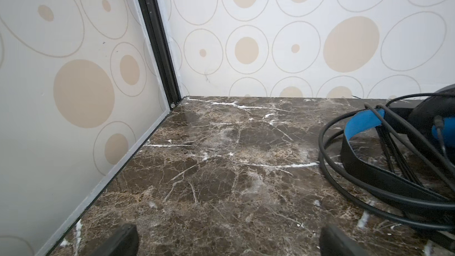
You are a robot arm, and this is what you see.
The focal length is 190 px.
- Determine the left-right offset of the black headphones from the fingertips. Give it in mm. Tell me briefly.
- 272 millimetres right, more or less.
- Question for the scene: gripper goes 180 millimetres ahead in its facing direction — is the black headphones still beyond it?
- no
